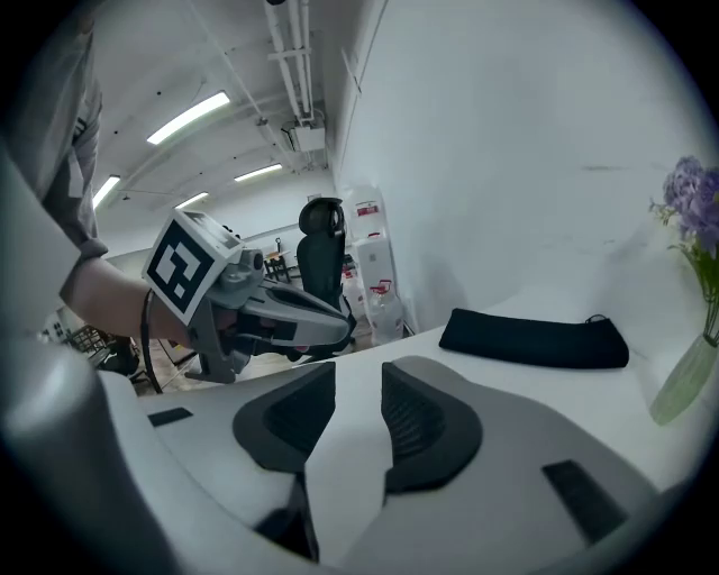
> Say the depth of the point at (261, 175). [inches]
Looks like 165.3 in.
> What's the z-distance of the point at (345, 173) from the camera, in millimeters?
About 2594 mm from the camera.
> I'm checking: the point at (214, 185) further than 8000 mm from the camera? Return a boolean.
False
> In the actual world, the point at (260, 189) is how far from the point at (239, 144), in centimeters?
Estimated: 185.8 cm.
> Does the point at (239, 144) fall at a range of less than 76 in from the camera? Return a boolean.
False
